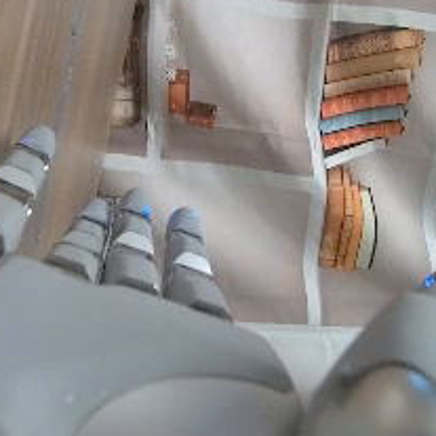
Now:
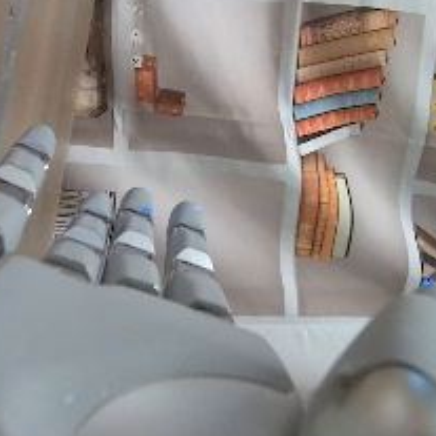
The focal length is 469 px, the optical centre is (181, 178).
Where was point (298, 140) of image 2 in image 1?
[323, 153]
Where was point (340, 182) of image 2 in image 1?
[364, 195]
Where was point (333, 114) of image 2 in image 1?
[359, 129]
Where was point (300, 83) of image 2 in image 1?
[326, 98]
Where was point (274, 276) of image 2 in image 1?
[298, 286]
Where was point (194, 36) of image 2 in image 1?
[226, 52]
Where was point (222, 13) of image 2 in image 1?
[252, 30]
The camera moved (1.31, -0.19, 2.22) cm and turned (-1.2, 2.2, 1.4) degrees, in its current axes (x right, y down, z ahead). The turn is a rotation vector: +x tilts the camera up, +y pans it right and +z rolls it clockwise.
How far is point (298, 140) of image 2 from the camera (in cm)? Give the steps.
In image 1: (323, 153)
Lens distortion: small
Without the rotation = (323, 153) rotated by (1.2, -2.2, -1.4) degrees = (303, 140)
Shift in x = 303 - 298 = 5 px, too small to triangulate
Depth ≈ 54.2 cm
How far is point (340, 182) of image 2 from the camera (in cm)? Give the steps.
In image 1: (364, 195)
Lens distortion: small
Without the rotation = (364, 195) rotated by (1.2, -2.2, -1.4) degrees = (344, 181)
Shift in x = 344 - 340 = 4 px, too small to triangulate
Depth ≈ 55.3 cm
